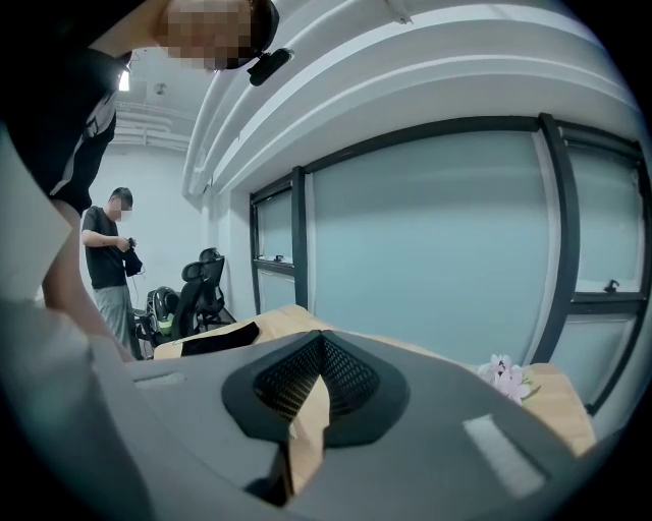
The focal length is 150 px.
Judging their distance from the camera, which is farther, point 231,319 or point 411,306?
point 231,319

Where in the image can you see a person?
(105, 259)

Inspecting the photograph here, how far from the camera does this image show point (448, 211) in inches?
24.23

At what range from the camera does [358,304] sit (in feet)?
3.29

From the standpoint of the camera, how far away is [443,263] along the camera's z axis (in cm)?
65.4

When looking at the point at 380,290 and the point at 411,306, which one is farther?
the point at 380,290

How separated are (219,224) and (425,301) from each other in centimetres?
241.4

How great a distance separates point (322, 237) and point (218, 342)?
91.7 cm

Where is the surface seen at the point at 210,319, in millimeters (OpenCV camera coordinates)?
(-1452, 788, 1599)

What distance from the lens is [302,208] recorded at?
1187 millimetres

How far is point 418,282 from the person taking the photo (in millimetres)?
745

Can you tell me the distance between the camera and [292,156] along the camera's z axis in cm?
95.9

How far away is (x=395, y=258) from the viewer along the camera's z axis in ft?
2.68

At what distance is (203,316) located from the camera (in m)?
1.52

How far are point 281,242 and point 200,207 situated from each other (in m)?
1.67

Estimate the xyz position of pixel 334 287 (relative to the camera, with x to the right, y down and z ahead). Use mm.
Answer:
(68, 228, 1121)

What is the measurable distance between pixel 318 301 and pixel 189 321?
1180mm

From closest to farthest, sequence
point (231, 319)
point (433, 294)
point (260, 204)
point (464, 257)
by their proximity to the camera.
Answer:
point (464, 257)
point (433, 294)
point (260, 204)
point (231, 319)

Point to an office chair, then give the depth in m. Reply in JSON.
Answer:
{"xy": [199, 290], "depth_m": 1.104}
